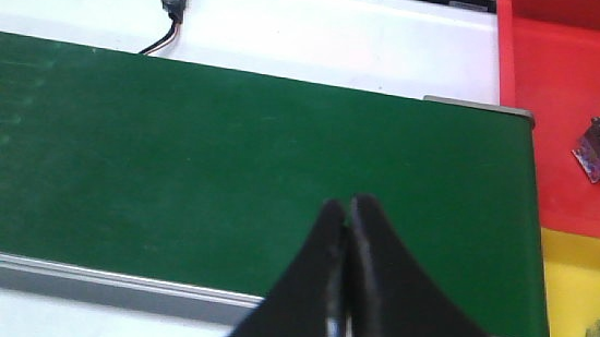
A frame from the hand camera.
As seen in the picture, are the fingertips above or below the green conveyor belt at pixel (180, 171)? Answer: Below
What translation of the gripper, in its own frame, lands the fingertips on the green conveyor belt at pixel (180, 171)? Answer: 10.5 cm left / 8.9 cm down / 19.1 cm forward
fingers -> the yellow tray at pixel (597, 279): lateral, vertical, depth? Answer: 17.1 cm right / 18.4 cm down / 21.2 cm forward
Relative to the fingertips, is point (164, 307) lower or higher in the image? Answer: Lower
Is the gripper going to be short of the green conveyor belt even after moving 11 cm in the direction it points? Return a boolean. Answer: True
